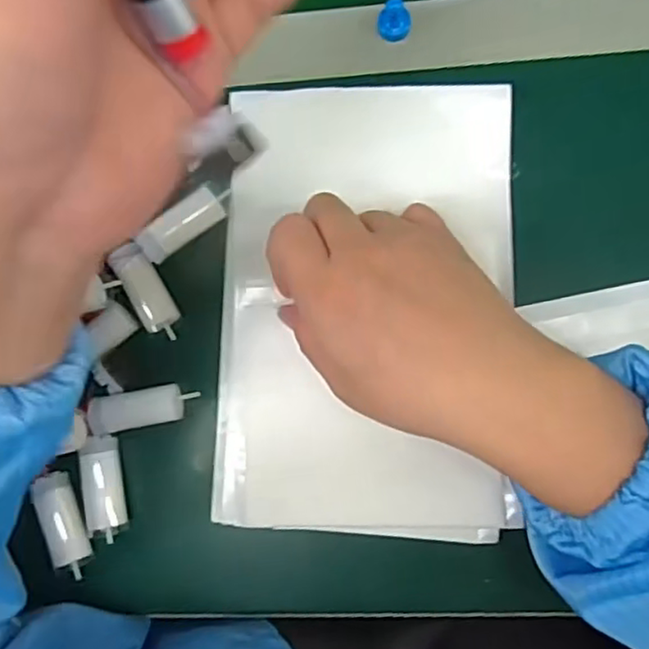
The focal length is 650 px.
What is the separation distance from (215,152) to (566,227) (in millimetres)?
224

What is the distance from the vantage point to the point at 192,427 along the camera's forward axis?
1.255 feet

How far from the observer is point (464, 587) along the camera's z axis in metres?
0.350

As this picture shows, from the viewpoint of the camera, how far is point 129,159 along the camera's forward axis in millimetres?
193

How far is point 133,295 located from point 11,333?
157 mm

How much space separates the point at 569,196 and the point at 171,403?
242 millimetres

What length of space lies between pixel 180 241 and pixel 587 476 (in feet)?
0.752

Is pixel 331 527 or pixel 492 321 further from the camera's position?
pixel 331 527

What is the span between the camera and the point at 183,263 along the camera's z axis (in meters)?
0.363

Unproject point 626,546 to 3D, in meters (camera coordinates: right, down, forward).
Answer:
(0.115, 0.085, 0.249)

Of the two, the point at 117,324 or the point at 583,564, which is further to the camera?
the point at 117,324

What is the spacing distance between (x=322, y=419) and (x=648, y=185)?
0.215 metres

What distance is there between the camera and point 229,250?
36.2cm

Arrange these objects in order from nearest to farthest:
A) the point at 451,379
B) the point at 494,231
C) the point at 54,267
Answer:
1. the point at 54,267
2. the point at 451,379
3. the point at 494,231

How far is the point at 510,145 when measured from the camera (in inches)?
13.60

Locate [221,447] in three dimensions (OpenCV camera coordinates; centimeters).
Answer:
(-5.6, 6.7, 35.3)

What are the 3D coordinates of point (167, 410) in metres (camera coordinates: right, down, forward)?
(-0.085, 0.046, 0.352)

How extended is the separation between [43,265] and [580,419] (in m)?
0.198

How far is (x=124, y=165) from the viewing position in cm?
19.2

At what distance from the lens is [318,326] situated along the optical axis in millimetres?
285

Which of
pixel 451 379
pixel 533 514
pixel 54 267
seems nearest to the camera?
pixel 54 267

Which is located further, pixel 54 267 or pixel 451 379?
pixel 451 379

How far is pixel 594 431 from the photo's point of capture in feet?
0.820
